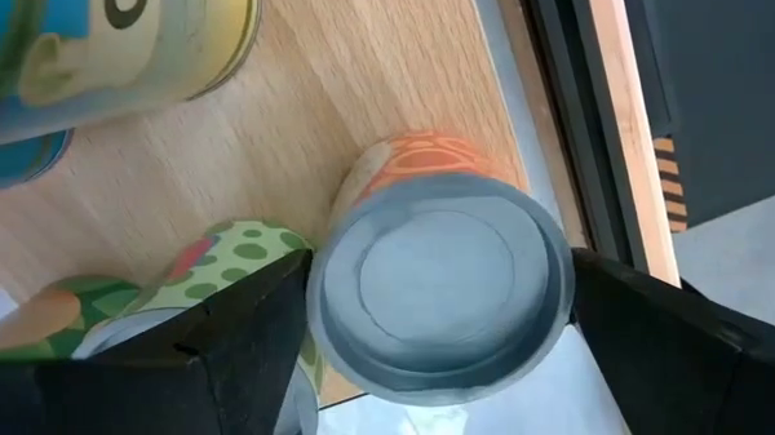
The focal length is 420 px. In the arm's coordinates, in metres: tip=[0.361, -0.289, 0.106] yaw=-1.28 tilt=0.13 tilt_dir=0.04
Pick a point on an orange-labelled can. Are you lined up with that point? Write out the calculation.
Orange-labelled can: at (442, 280)
Spot straight below the gripper: (450, 273)
Gap right in the picture ≈ -0.002 m
Gap up in the picture ≈ -0.003 m
Picture right, in the arm's axes = (cos(yaw), sin(yaw)) = (cos(-1.28), sin(-1.28)) = (0.287, -0.958)
Picture up, in the arm's axes = (-sin(yaw), cos(yaw)) = (0.958, 0.287)
Move = gap right × picture right + gap up × picture up = -0.002 × (0.287, -0.958) + (-0.003) × (0.958, 0.287) = (-0.003, 0.001) m
New position = tip + move = (0.361, -0.289) + (-0.003, 0.001) = (0.358, -0.288) m
Distance to move = √((-0.003)² + 0.001²) = 0.003 m
Lined up (within 0.02 m)? 0.003 < 0.02, so yes
